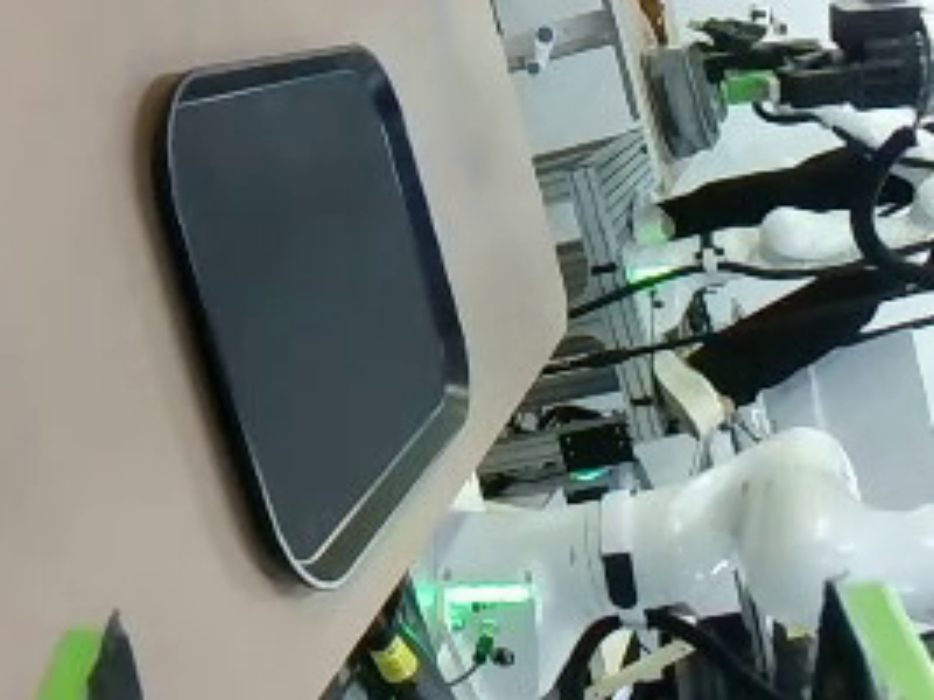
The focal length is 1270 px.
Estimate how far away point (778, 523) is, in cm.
101.9
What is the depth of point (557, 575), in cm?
107.7
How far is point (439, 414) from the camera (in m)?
0.827
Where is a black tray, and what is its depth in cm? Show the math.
Location: (299, 229)
Endpoints: (253, 64), (382, 522)
Size in pixels = √((382 - 253)² + (522 - 64)²) = 476 px
Real size ≈ 26.1 cm
Depth = focal length × real size / size in pixels = 1270 × 26.1 / 476 = 69.6 cm
